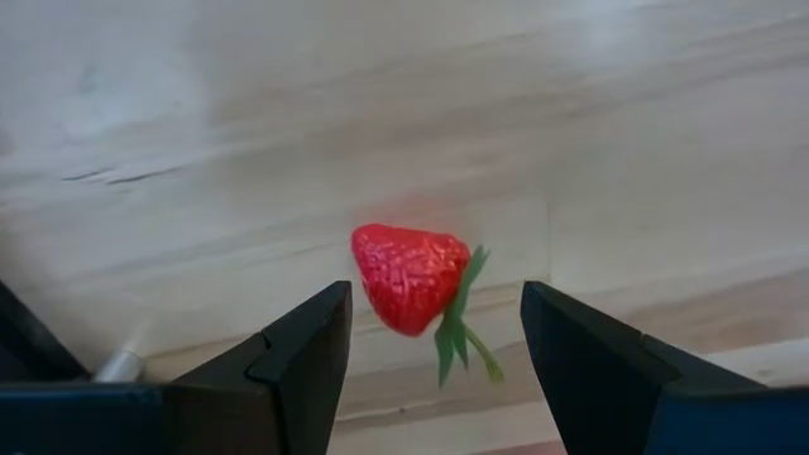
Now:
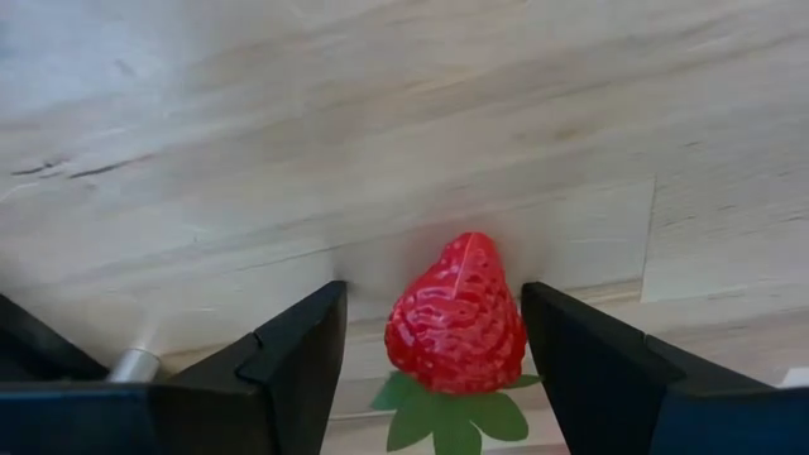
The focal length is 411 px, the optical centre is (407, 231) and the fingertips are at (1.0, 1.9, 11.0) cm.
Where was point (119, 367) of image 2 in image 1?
[105, 368]
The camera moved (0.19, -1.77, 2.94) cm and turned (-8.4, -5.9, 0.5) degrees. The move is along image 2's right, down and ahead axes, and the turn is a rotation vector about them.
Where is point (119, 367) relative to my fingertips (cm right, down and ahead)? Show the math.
In image 1: (105, 368)
Lens distortion: small
Without the rotation = (105, 368) rotated by (8.4, 5.9, -0.5) degrees = (176, 299)
Disparity in y = 299 - 367 = -68 px
Pixels from centre = 299 - 231 = 68 px
Depth = (focal length × move down - pixels from centre × move ahead) / disparity = (411 × (-1.77) - 68 × 2.94) / (-68) = (-727.47 - 199.92) / (-68) = -927.39 / (-68) = 13.6 cm
Right of the camera ≈ -9.7 cm
Down from the camera ≈ 4.5 cm
Offset = (right, down, depth) - fingertips = (-9.7, 4.5, 13.6) - (1.0, 1.9, 11.0) = (-10.7, 2.6, 2.6) cm
If I closed now, would that point be between the fingertips? no
